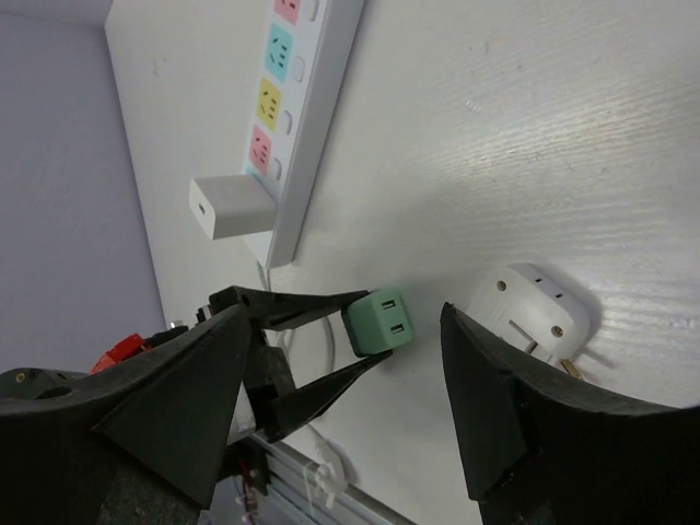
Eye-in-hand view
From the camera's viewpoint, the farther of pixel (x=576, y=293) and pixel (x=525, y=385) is pixel (x=576, y=293).
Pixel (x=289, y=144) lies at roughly thirty-four centimetres from the camera.
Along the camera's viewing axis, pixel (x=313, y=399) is twenty-six centimetres out.
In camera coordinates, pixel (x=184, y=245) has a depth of sixty-nine centimetres.
